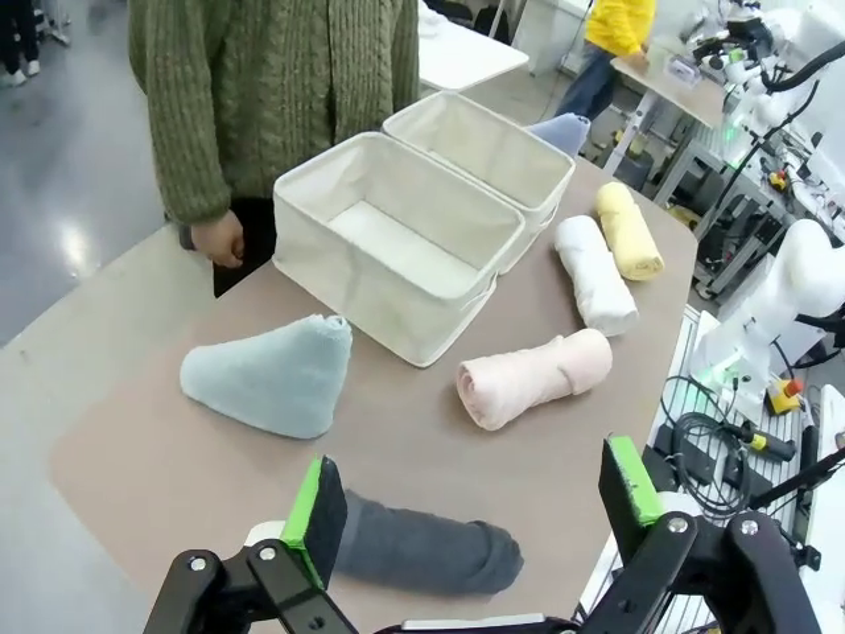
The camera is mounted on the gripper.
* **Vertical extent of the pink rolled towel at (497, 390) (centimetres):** 8
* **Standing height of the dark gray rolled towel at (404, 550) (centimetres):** 8
